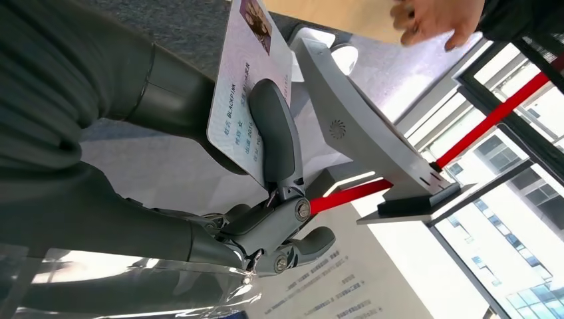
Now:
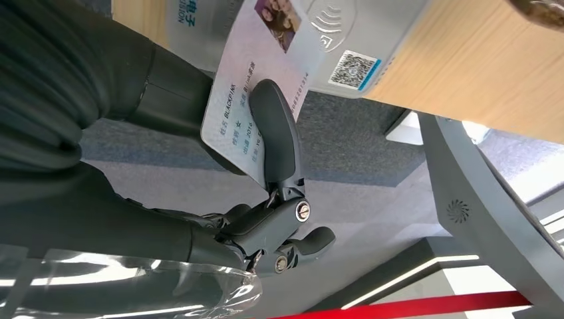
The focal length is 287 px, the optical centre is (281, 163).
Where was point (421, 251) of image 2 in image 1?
[324, 180]
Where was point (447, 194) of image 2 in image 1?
[328, 117]
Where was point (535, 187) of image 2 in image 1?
[398, 108]
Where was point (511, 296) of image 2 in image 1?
[380, 183]
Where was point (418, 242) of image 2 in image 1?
[321, 173]
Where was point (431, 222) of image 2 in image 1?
[327, 153]
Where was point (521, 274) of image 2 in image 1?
[385, 167]
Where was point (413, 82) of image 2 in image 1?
out of view
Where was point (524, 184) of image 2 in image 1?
[390, 106]
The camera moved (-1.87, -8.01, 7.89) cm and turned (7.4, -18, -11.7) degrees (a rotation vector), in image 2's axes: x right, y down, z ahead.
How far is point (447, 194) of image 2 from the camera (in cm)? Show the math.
Same point in image 1: (328, 117)
Lens distortion: small
Without the rotation = (328, 117) rotated by (-7.4, 18, 11.7) degrees = (433, 173)
Disparity in y = 173 - 194 = -21 px
Pixels from centre = 173 - 163 = 10 px
Depth = (focal length × move down - pixels from centre × move ahead) / disparity = (287 × (-8.01) - 10 × 7.89) / (-21) = (-2298.87 - 78.9) / (-21) = -2377.77 / (-21) = 113.2 cm
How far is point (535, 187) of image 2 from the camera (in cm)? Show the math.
Same point in image 1: (398, 108)
Lens distortion: small
Without the rotation = (398, 108) rotated by (-7.4, 18, 11.7) degrees = (528, 178)
Disparity in y = 178 - 187 = -9 px, too small to triangulate
Depth ≈ 237.6 cm
